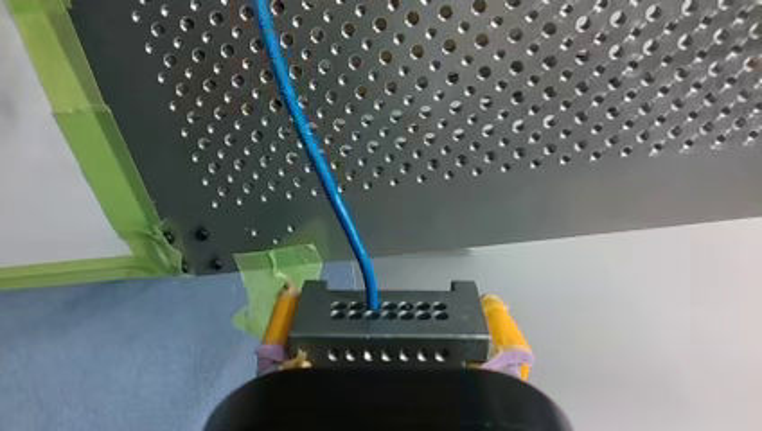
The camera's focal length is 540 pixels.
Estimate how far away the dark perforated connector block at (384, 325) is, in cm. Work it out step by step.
Actual size ≈ 4.0 cm
Edges: (292, 325), (486, 325)
Apparent size = 486 - 292 = 194 px
Depth = focal length × actual size / apparent size = 540 × 4.0 / 194 = 11.1 cm
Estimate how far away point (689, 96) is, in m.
0.347
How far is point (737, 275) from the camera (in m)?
0.428
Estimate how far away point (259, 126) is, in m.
0.380
